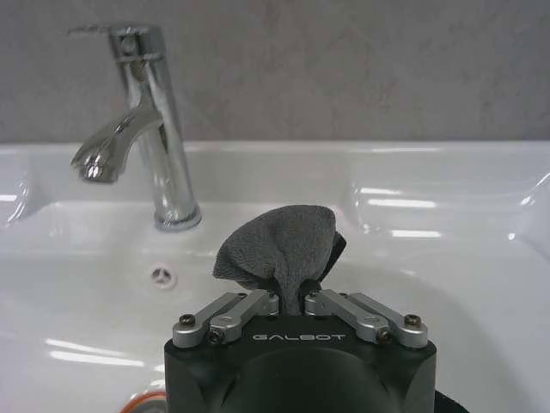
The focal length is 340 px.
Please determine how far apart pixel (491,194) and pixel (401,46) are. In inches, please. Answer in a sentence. A straight line from pixel (491,194) to pixel (401,46) would be 6.8 inches long.
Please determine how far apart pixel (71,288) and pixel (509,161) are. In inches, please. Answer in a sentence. A straight line from pixel (71,288) to pixel (509,161) would be 17.9 inches long.
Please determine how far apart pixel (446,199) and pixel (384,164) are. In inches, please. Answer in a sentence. A straight line from pixel (446,199) to pixel (384,164) would be 2.8 inches long.
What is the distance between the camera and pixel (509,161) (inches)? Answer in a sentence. The depth of pixel (509,161) is 13.1 inches.
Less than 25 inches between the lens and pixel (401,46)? Yes
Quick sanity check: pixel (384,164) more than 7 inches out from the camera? Yes
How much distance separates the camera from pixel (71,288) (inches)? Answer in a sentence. By my estimate, pixel (71,288) is 12.9 inches from the camera.
